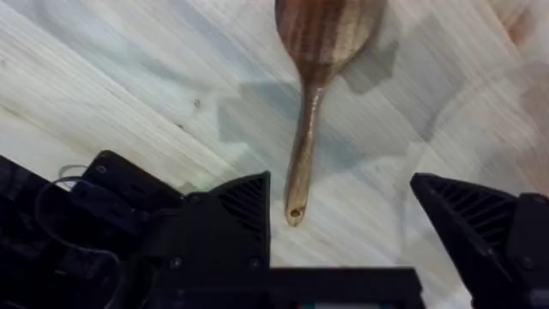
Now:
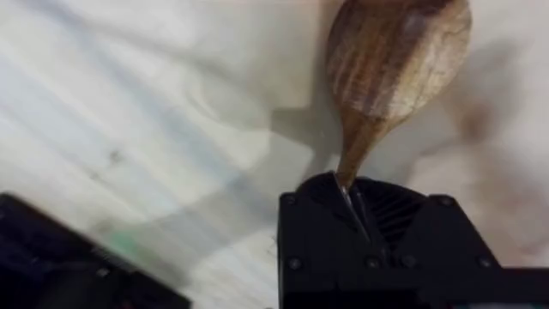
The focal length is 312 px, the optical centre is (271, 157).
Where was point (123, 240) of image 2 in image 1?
[203, 188]
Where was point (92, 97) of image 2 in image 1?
[179, 49]
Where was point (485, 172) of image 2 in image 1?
[531, 77]
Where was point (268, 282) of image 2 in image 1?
[332, 220]
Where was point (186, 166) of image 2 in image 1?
[257, 105]
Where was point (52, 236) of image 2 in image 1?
[146, 187]
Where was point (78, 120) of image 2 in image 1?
[167, 72]
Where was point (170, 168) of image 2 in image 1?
[243, 110]
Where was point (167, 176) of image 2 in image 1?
[241, 118]
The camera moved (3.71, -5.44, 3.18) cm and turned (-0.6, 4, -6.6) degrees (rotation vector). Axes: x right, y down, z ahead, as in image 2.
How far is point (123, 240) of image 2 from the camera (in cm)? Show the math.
Match in image 1: (203, 188)
Lens distortion: small
With the camera's turn undone = (203, 188) rotated by (0.6, -4, 6.6) degrees = (177, 176)
Disparity in y = 176 - 240 = -64 px
Pixels from centre = 176 - 157 = 19 px
Depth = (focal length * move down - pixels from centre * move ahead) / disparity = (312 * (-5.44) - 19 * 3.18) / (-64) = (-1697.28 - 60.42) / (-64) = -1757.7 / (-64) = 27.5 cm
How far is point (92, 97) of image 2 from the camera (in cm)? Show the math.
Match in image 1: (179, 49)
Lens distortion: small
With the camera's turn undone = (179, 49) rotated by (0.6, -4, 6.6) degrees = (168, 31)
Disparity in x = 168 - 92 = 76 px
Pixels from centre = 168 - 271 = -103 px
Depth = (focal length * move right - pixels from centre * move ahead) / disparity = (312 * 3.71 - (-103) * 3.18) / 76 = (1157.52 - (-327.54)) / 76 = 1485.06 / 76 = 19.5 cm
